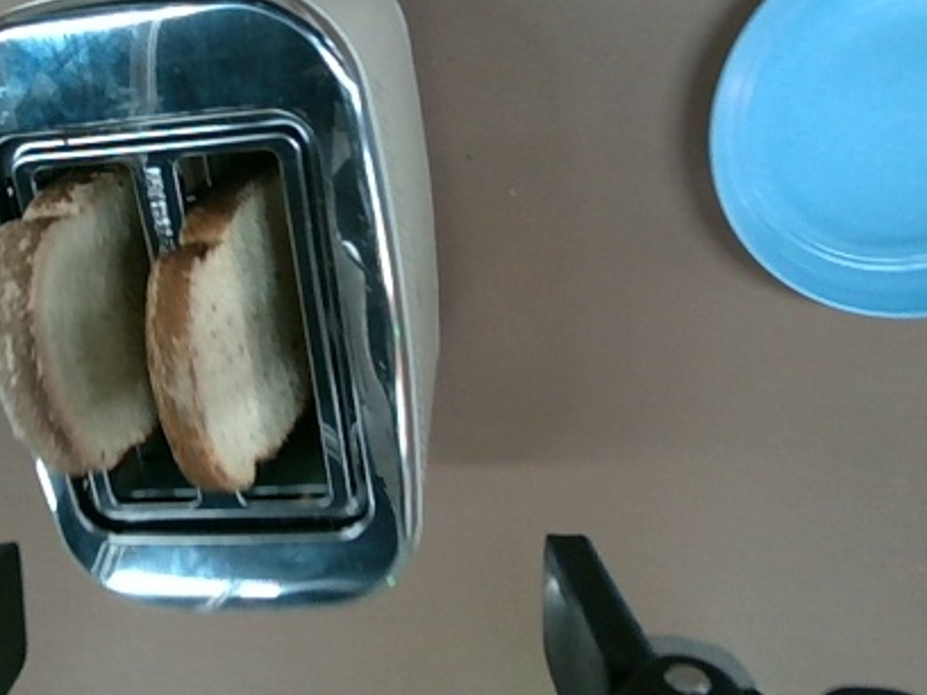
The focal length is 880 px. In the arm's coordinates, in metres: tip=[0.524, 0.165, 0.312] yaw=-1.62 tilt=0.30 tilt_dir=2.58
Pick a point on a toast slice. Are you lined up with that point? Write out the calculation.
Toast slice: pixel (230, 373)
Spot straight below the gripper: (379, 261)
Gap right in the image ≈ -0.044 m
Gap up in the image ≈ -0.024 m
Image right, in the arm's axes = (cos(yaw), sin(yaw)) = (cos(-1.62), sin(-1.62)) = (-0.049, -0.999)
Image up, in the arm's axes = (-sin(yaw), cos(yaw)) = (0.999, -0.049)
Move = gap right × image right + gap up × image up = -0.044 × (-0.049, -0.999) + (-0.024) × (0.999, -0.049) = (-0.022, 0.045) m
Target = tip + move = (0.524, 0.165) + (-0.022, 0.045) = (0.502, 0.210) m
Distance to move = √((-0.022)² + 0.045²) = 0.050 m
Lined up (within 0.02 m)? 0.050 ≥ 0.02, so no
